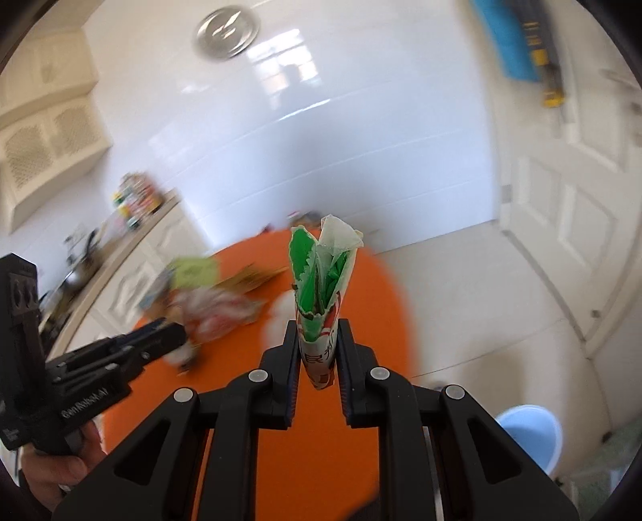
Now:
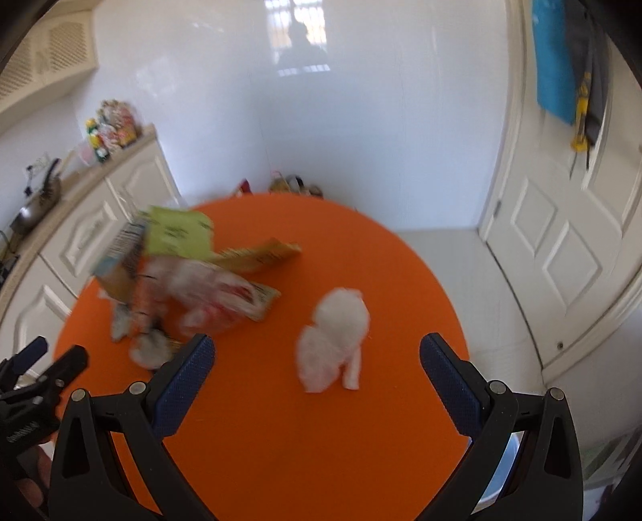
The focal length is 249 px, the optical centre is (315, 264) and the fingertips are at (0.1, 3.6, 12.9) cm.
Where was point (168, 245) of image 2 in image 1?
[188, 281]
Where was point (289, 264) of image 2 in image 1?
[275, 280]
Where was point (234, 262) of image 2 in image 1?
[229, 283]
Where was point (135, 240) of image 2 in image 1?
[165, 282]
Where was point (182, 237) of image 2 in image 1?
[197, 273]
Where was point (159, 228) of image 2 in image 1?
[181, 270]
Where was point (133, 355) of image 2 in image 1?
[169, 361]
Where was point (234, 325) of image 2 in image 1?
[233, 328]
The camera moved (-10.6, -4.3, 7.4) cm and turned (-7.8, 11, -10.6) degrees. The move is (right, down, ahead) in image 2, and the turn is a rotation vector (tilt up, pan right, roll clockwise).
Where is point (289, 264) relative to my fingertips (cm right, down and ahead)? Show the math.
In image 1: (275, 280)
Lens distortion: small
Corrected for the turn = (275, 280) rotated by (7.8, -11, 10.6) degrees = (225, 233)
Disparity in x = 225 - 289 = -64 px
Pixels from centre = 225 - 315 = -90 px
Depth = (focal length · move right - pixels from centre · move ahead) / disparity = (249 · (-10.6) - (-90) · 7.4) / (-64) = (-2639.4 - (-666)) / (-64) = -1973.4 / (-64) = 30.8 cm
Right of the camera = (x - centre x) · depth / focal length = (289 - 315) · 30.8 / 249 = -3.2 cm
Down from the camera = (y - centre y) · depth / focal length = (264 - 264) · 30.8 / 249 = 0.0 cm
Offset = (right, down, depth) - fingertips = (-3.2, 0.0, 30.8) - (0.1, 3.6, 12.9) = (-3.3, -3.6, 17.9) cm
Between the fingers? no
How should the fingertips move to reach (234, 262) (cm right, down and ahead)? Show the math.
In image 1: (229, 283)
Lens distortion: small
Corrected for the turn = (229, 283) rotated by (7.8, -11, 10.6) degrees = (172, 227)
Disparity in x = 172 - 234 = -62 px
Pixels from centre = 172 - 315 = -143 px
Depth = (focal length · move right - pixels from centre · move ahead) / disparity = (249 · (-10.6) - (-143) · 7.4) / (-62) = (-2639.4 - (-1058.2)) / (-62) = -1581.2 / (-62) = 25.5 cm
Right of the camera ≈ -8.6 cm
Down from the camera ≈ -0.3 cm
Offset = (right, down, depth) - fingertips = (-8.6, -0.3, 25.5) - (0.1, 3.6, 12.9) = (-8.7, -3.9, 12.6) cm
Between the fingers? no
